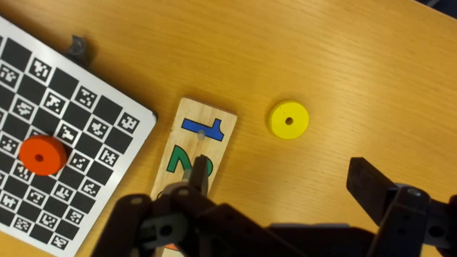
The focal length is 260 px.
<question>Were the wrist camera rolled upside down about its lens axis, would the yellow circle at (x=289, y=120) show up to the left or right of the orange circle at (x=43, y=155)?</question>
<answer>left</answer>
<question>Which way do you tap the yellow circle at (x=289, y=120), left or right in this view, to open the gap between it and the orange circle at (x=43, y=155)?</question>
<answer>right</answer>
